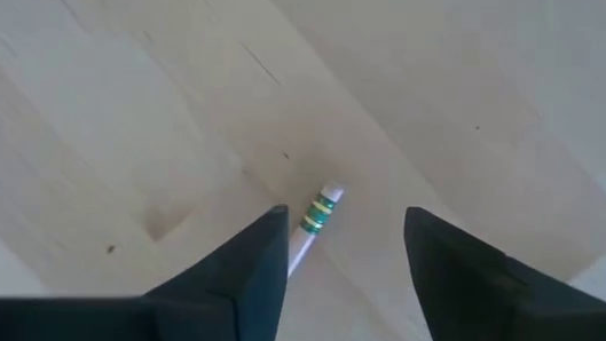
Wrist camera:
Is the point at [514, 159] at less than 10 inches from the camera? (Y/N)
Y
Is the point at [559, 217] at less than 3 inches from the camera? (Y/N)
N
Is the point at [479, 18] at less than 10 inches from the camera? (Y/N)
Y
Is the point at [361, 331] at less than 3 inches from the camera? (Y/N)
N
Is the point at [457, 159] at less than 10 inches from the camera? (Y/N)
Y
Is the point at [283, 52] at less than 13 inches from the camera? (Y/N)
Y
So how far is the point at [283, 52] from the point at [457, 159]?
~2.9 inches
